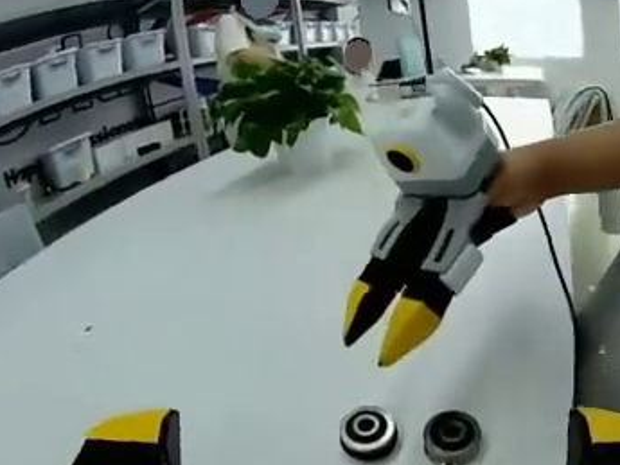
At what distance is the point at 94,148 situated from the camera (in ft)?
7.119

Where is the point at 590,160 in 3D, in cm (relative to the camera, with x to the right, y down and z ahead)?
(22.9, -6.3, 25.0)

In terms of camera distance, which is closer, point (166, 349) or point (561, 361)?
point (561, 361)

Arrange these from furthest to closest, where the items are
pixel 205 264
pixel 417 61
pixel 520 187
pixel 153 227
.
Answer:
pixel 417 61, pixel 153 227, pixel 205 264, pixel 520 187

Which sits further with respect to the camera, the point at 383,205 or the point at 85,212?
the point at 85,212

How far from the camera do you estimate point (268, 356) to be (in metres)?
0.374

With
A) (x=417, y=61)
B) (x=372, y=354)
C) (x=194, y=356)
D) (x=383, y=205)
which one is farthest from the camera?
(x=417, y=61)

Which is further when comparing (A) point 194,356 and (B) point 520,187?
(A) point 194,356

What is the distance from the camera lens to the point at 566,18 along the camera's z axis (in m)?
3.746

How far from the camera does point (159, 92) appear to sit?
2.732 meters

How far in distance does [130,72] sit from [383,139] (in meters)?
2.291

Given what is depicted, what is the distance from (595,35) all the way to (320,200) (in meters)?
5.429

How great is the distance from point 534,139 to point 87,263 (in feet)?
3.759

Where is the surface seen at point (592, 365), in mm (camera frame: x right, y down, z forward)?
(246, 121, 255)

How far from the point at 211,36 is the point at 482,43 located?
12.985 feet

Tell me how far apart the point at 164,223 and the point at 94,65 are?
1.683 m

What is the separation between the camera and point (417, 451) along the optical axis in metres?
0.238

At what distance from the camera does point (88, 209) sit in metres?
2.366

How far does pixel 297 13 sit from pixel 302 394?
12.058 feet

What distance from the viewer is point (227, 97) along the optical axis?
875 millimetres

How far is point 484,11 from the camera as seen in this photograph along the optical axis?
4.342 m

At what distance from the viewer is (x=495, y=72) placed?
3.631m

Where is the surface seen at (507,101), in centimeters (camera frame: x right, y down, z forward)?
(86.6, -60.9, 147.8)
